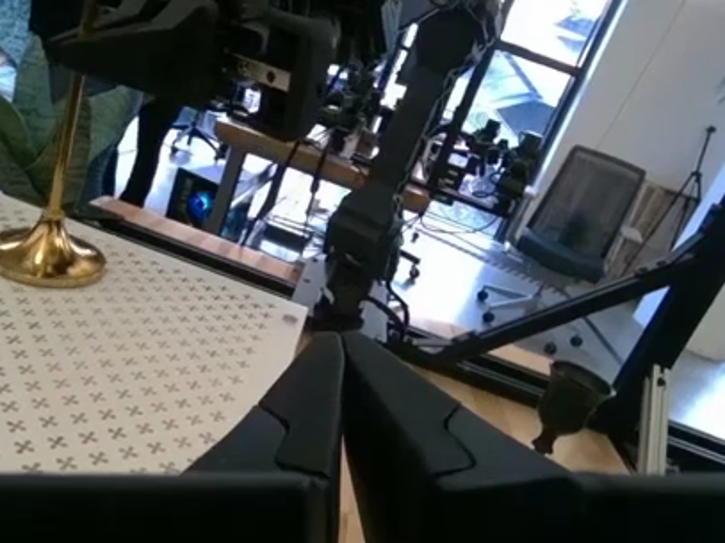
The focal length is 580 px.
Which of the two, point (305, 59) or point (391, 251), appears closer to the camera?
point (305, 59)

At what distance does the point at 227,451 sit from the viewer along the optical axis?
6.2 centimetres

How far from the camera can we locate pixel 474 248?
449.7cm

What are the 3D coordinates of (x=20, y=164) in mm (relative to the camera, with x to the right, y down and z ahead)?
(-292, -91, 458)

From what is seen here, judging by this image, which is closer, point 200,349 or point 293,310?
point 200,349

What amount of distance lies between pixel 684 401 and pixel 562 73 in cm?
252.6

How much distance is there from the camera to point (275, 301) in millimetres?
381

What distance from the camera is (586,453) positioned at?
0.72 metres

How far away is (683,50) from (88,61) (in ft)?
17.48

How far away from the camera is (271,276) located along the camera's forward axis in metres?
0.80

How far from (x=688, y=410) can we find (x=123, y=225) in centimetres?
366.0

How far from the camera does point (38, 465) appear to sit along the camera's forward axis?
0.19 m

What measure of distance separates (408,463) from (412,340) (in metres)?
0.70

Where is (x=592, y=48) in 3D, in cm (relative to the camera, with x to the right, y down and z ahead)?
(176.7, -173.5, 469.0)

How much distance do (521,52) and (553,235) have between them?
1.72 metres

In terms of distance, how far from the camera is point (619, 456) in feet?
2.43

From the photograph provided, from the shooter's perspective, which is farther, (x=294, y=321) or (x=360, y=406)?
(x=294, y=321)

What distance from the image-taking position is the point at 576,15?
4.65 m

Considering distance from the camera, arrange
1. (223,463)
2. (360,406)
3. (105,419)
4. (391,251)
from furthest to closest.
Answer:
(391,251) > (105,419) > (360,406) > (223,463)

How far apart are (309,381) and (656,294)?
75.1cm

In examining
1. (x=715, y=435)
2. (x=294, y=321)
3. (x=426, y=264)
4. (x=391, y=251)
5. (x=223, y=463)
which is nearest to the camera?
(x=223, y=463)

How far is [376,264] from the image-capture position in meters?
0.73

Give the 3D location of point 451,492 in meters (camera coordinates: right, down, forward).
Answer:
(0.008, 0.021, 0.056)
